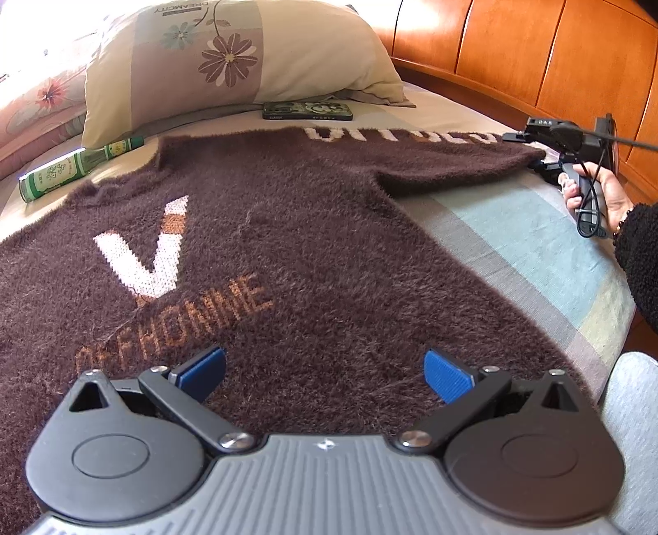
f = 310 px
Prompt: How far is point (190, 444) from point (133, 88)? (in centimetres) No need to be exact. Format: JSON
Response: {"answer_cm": 60}

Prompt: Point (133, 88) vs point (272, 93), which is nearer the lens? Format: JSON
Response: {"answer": "point (133, 88)"}

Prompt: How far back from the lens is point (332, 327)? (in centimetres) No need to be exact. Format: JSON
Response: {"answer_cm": 20}

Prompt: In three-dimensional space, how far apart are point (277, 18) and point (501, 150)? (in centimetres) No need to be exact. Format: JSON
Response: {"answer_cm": 50}

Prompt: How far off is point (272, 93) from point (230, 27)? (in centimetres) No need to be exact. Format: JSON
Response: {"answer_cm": 17}

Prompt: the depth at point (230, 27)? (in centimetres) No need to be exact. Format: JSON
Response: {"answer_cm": 42}

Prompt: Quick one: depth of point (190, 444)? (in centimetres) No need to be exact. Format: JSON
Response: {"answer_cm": 6}

